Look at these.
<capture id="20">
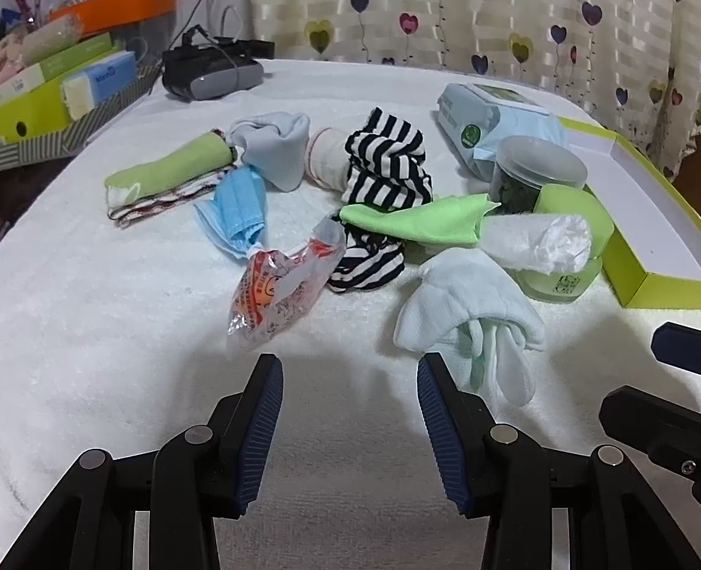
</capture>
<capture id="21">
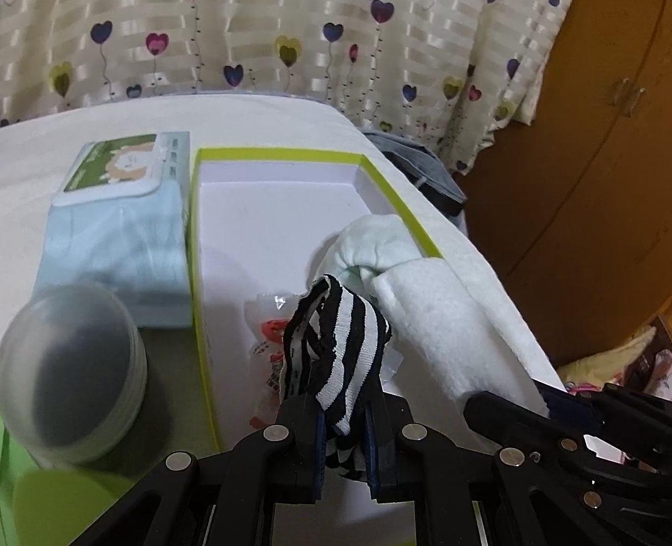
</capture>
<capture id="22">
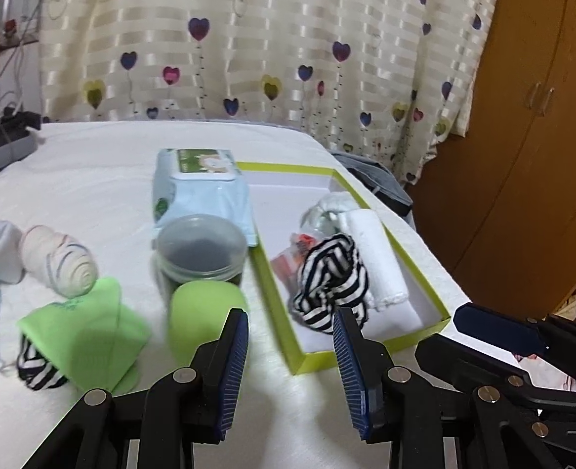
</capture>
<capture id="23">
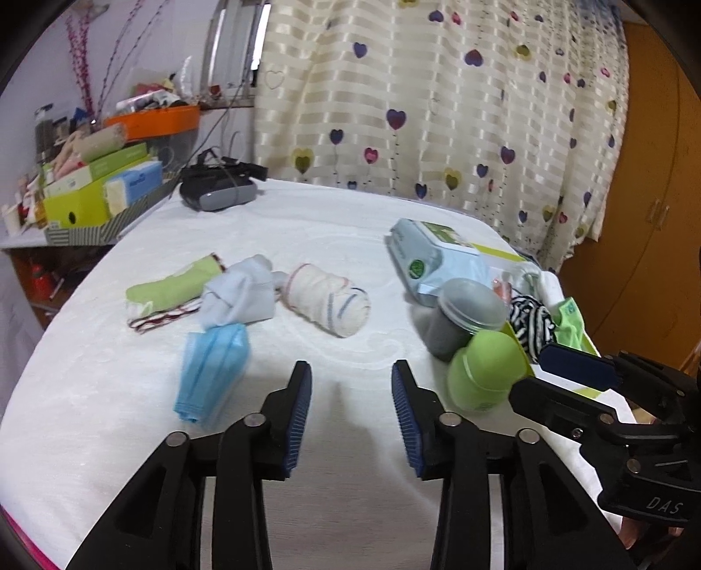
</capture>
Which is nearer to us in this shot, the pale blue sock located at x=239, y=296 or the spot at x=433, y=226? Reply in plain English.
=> The pale blue sock located at x=239, y=296, it seems.
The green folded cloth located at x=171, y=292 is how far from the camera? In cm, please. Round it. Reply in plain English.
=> 20 centimeters from the camera.
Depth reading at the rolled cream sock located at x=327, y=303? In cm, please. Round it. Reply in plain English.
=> 23 centimeters, roughly.
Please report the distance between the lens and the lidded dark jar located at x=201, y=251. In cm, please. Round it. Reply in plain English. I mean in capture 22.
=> 21 centimeters or so.
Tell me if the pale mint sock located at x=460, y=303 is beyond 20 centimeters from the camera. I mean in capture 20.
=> no
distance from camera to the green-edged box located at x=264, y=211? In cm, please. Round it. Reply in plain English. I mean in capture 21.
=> Roughly 24 centimeters.
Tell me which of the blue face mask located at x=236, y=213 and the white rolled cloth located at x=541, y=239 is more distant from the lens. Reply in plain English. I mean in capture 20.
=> Farther: the blue face mask
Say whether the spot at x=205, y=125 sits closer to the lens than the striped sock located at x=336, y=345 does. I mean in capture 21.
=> no
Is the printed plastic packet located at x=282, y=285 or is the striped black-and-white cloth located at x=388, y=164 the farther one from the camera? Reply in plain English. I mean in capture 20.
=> Looks like the striped black-and-white cloth.
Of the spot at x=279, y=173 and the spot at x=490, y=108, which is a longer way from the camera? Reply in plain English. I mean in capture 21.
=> The farther one is the spot at x=490, y=108.
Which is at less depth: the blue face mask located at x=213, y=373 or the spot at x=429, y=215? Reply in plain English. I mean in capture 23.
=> The blue face mask located at x=213, y=373 sits closer.
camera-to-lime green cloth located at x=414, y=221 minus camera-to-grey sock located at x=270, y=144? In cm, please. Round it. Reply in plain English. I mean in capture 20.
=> That's about -3 centimeters.
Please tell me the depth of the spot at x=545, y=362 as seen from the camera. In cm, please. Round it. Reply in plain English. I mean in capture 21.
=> The spot at x=545, y=362 sits about 21 centimeters away.
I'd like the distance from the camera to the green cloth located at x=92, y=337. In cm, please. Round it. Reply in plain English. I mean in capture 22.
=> Estimated at 17 centimeters.
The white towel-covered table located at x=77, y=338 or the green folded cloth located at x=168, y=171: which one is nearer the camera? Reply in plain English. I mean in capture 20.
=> Closer: the white towel-covered table
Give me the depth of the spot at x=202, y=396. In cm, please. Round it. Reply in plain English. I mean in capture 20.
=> The camera is 16 centimeters from the spot at x=202, y=396.
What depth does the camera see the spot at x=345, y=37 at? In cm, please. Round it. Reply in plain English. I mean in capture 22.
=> 77 centimeters from the camera.
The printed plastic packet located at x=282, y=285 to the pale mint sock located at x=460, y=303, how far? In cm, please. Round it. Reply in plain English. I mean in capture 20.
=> Somewhere around 7 centimeters.
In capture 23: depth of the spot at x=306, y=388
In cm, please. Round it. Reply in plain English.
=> 11 centimeters from the camera.
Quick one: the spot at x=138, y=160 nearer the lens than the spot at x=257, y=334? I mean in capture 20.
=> no
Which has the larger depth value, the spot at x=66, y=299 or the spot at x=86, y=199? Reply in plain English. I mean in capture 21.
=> The spot at x=86, y=199 is deeper.
